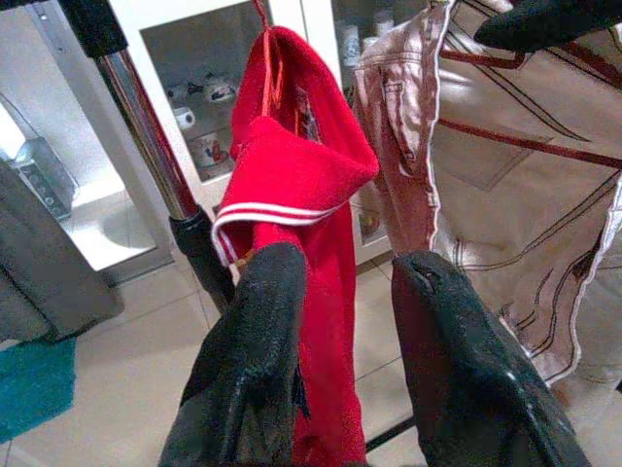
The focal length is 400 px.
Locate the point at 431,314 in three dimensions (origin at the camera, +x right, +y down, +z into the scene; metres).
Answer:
(0.021, 0.014, 0.072)

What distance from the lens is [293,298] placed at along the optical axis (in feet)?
0.249

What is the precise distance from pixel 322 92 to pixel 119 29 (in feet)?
0.460

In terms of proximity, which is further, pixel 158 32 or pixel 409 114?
pixel 158 32

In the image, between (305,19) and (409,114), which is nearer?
(409,114)

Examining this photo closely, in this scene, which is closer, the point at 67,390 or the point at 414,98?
the point at 414,98

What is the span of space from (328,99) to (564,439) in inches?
10.97

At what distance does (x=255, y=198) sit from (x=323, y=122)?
0.129 metres

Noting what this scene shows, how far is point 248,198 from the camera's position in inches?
7.95

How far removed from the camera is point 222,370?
0.200ft

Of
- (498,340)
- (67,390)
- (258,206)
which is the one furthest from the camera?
(67,390)

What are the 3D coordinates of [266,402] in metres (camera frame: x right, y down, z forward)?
(-0.007, 0.025, 0.061)

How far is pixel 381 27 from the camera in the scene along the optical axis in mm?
964

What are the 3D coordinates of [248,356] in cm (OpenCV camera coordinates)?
(-1.0, 1.8, 6.1)

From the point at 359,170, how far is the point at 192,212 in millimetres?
149

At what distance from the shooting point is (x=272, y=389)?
6.1 cm

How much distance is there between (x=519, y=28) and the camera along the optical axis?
23.2 centimetres

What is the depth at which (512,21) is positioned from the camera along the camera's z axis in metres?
0.233

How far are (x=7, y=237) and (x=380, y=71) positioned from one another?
0.953 metres

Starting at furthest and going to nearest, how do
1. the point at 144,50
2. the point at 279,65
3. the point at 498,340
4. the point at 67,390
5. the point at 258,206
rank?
the point at 67,390 → the point at 144,50 → the point at 279,65 → the point at 258,206 → the point at 498,340

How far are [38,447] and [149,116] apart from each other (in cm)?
101.9

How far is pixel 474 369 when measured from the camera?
6.1cm

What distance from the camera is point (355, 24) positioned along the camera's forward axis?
0.949 metres
